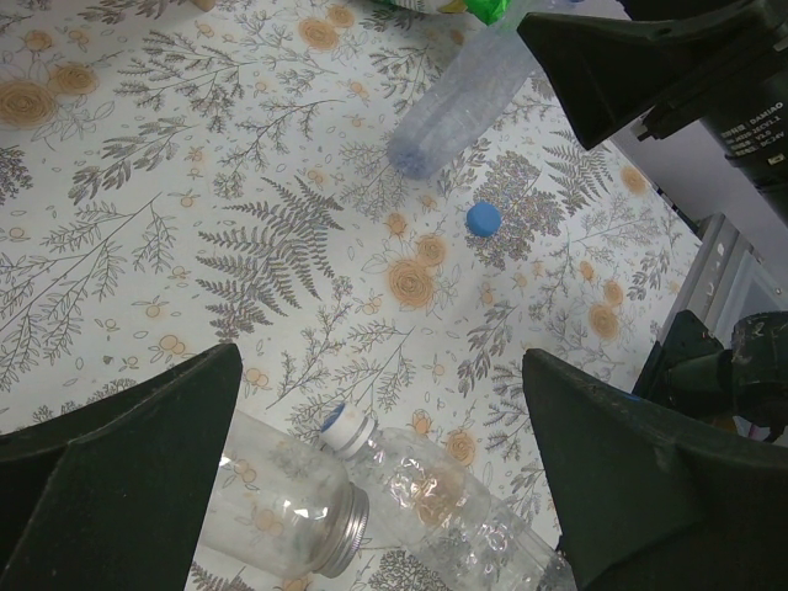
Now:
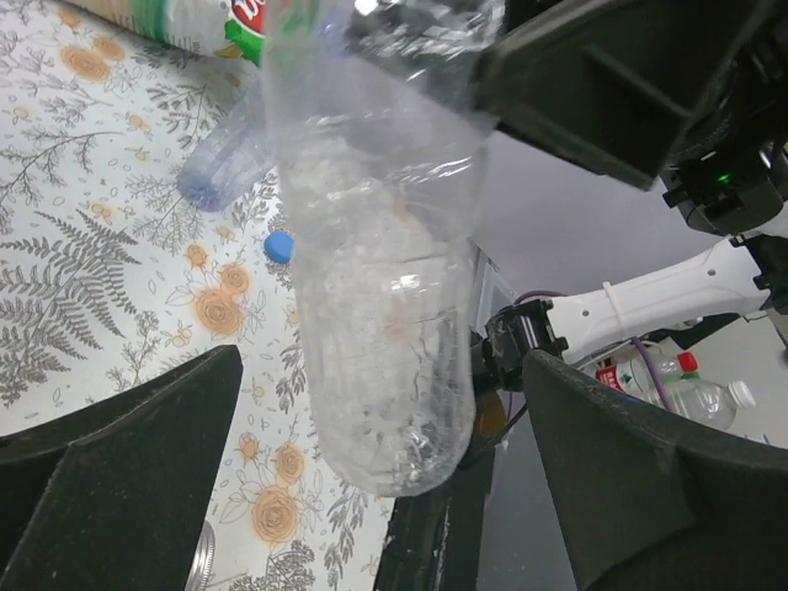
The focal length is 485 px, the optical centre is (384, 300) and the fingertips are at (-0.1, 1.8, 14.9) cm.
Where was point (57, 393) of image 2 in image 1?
[260, 344]
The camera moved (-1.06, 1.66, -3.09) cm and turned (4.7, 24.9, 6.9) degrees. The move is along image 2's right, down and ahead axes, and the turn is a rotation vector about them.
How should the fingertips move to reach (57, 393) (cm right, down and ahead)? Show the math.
In image 1: (260, 344)
Lens distortion: too large to triangulate
Depth ≈ 30.5 cm
Right of the camera ≈ -20.9 cm
Down from the camera ≈ 6.0 cm
From the fingertips = (right, down, depth) − fingertips = (-20.9, 6.0, 30.5) − (-0.1, 1.8, 14.9) = (-20.8, 4.2, 15.6) cm
Between the fingers? no
